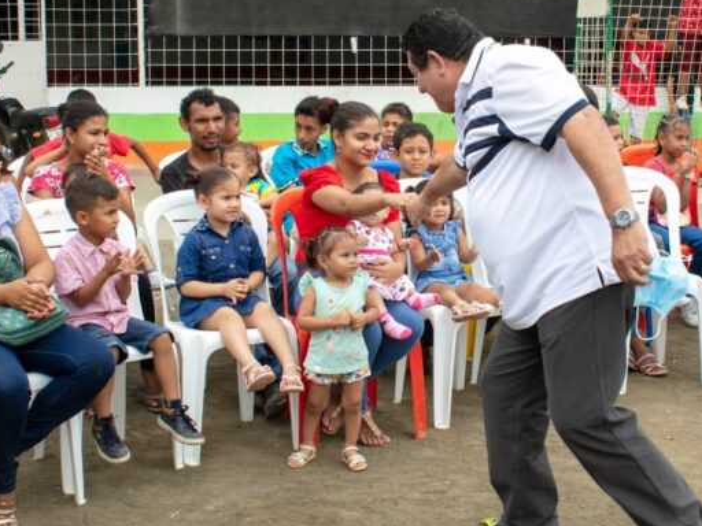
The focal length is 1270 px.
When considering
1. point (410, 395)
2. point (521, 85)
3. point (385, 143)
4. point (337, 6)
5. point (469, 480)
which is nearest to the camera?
point (521, 85)

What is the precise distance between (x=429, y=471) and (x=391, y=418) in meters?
0.76

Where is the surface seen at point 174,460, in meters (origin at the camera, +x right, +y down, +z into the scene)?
(-0.69, 0.77, 4.95)

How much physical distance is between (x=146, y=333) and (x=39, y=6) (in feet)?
32.2

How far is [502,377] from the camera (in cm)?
384

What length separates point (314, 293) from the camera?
5.01 metres

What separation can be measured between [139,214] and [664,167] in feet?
17.3

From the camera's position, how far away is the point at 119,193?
553 cm

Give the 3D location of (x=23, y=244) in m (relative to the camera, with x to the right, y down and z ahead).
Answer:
(-1.17, -0.07, 4.56)

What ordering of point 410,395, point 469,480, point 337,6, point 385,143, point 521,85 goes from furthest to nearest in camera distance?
point 337,6 > point 385,143 > point 410,395 > point 469,480 > point 521,85

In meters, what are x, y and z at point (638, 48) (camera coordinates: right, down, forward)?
(2.22, -1.65, 9.89)

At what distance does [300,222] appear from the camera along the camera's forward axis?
5178mm

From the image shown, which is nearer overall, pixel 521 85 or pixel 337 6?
pixel 521 85

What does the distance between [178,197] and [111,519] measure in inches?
72.8

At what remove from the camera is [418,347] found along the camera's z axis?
5.39 metres

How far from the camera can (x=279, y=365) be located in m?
5.60

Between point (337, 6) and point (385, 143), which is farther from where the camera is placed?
point (337, 6)

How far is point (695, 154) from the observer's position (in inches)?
293

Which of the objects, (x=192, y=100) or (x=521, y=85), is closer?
(x=521, y=85)

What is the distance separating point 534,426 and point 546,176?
809mm

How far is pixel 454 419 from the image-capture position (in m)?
5.58

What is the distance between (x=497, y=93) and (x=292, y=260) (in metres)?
2.44

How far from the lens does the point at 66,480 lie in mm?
4613
